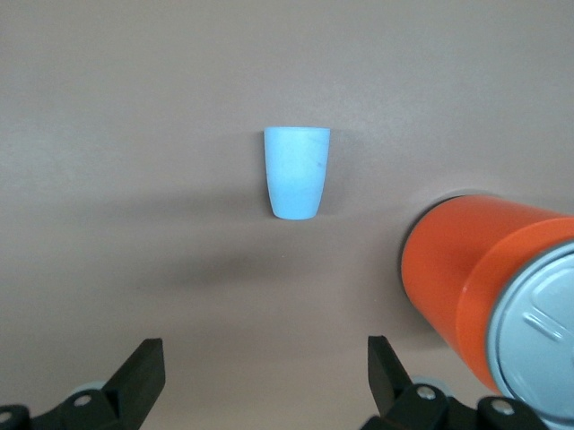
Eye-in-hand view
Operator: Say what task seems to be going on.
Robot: The gripper may be about to pick up one of the objects on the surface, though the exact task isn't clear.
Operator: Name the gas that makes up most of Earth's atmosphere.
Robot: Nitrogen makes up most of Earth's atmosphere.
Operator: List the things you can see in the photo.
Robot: There is a light blue cup-shaped object, an orange container with a pale lid, and two black gripper fingers on a plain greyish surface.
Operator: How much further along its pointing direction must the tool tip go to reach the level of the grey lid at x=503, y=309? Tell me briefly.
Robot: It's 9.7 cm.
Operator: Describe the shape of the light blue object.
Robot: It has a flat top and tapers to a narrower, rounded bottom, like a small cup.
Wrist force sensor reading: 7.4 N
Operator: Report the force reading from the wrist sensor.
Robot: The wrist force sensor reads 7.4 N.
Operator: How far should the hand move laterally to line up with the grey lid at x=503, y=309? Tell me briefly.
Robot: 17.7 cm right, approximately.
